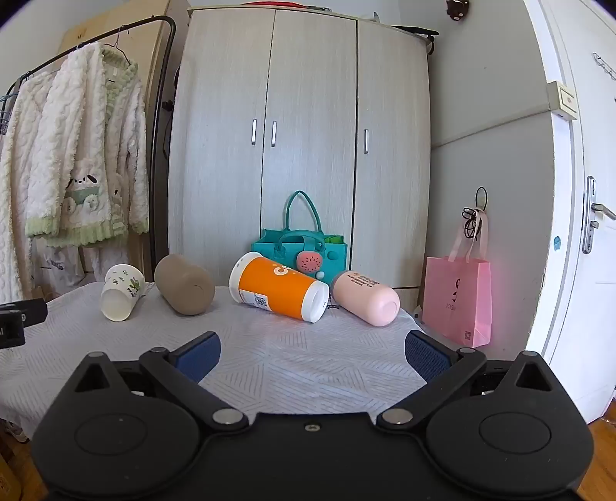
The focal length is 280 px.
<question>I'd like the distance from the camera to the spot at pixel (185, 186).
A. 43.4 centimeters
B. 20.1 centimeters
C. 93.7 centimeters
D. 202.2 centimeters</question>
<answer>C</answer>
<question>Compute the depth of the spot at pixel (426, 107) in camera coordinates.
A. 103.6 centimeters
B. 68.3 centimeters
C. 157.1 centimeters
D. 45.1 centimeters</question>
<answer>A</answer>
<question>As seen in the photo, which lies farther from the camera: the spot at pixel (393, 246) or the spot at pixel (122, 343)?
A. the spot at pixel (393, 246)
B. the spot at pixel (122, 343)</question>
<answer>A</answer>
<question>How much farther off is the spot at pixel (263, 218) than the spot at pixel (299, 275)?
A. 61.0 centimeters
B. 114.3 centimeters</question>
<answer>A</answer>
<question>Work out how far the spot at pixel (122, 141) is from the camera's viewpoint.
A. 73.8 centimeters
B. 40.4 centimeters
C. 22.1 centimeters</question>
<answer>A</answer>
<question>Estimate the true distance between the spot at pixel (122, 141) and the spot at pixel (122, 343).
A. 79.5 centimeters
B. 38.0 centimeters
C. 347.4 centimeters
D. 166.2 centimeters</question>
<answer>A</answer>
